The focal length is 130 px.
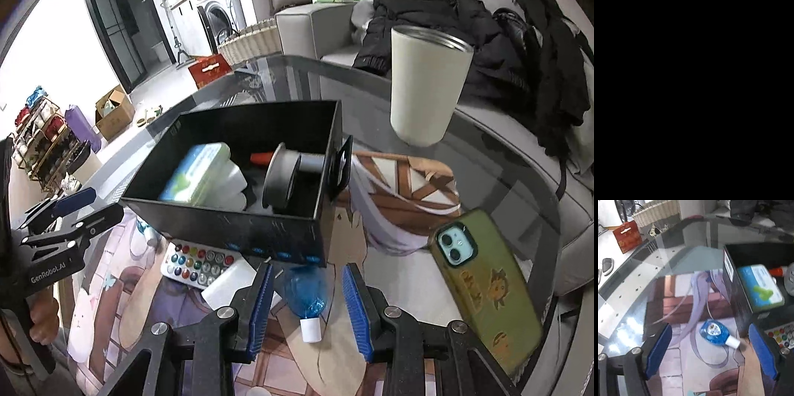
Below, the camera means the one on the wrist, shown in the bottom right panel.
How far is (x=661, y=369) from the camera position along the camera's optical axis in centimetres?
15.7

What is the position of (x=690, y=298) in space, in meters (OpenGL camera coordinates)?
(-0.010, -0.001, -0.219)

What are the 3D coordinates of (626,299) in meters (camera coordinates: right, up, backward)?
(-0.144, -0.004, -0.242)

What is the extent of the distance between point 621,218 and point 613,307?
1.59m

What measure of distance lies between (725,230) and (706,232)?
0.07 m

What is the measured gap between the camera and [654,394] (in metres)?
0.14

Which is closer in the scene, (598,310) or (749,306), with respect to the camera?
(749,306)

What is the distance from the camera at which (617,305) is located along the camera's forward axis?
23.7 centimetres

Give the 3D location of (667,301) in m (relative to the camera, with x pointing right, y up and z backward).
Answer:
(-0.050, -0.007, -0.221)

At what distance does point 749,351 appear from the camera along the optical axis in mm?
156

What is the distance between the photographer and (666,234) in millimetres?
394

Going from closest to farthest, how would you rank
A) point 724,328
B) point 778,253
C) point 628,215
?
point 724,328, point 778,253, point 628,215

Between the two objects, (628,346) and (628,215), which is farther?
(628,215)

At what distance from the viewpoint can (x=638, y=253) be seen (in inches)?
13.37

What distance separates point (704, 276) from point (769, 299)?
0.13 m

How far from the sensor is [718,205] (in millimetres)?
725

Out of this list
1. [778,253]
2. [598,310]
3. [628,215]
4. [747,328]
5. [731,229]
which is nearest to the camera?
[747,328]

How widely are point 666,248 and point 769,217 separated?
25.26 inches

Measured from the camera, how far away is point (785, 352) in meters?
0.06

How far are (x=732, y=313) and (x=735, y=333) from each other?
0.03 meters

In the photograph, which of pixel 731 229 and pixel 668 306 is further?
pixel 731 229

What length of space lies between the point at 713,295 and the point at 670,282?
0.292ft

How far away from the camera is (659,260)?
304mm
